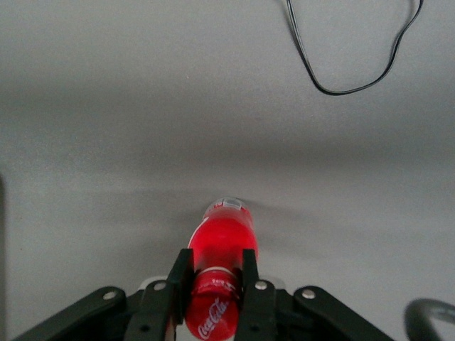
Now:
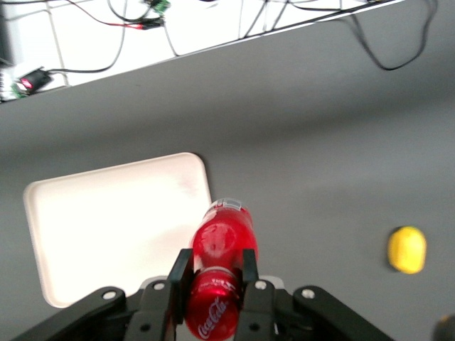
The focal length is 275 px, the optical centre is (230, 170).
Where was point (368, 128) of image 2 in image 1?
[278, 185]
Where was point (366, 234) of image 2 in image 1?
out of view
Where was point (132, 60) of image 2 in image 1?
out of view
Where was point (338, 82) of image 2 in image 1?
[242, 96]
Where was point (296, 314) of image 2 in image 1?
on the gripper
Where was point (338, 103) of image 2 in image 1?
[237, 132]
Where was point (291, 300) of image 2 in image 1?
on the gripper
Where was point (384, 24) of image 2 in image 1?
[335, 18]
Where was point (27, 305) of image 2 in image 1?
out of view
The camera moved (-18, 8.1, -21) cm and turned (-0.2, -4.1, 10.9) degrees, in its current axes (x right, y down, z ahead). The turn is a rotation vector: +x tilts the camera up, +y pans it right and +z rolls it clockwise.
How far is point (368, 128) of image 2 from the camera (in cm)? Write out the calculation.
In image 1: (278, 185)
Lens distortion: small
Corrected for the turn = (278, 185) rotated by (0.2, 4.1, -10.9) degrees = (300, 173)
Parallax in x = 300 − 368 = -68 px
Pixels from centre = 300 − 230 = 70 px
Depth = (focal length × move right − pixels from centre × move ahead) / parallax = (275 × (-18) − 70 × (-21)) / (-68) = (-4950 − (-1470)) / (-68) = -3480 / (-68) = 51.2 cm
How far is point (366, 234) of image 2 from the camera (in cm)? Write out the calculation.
In image 1: out of view, so can't triangulate
Depth by eye ≈ 51.1 cm
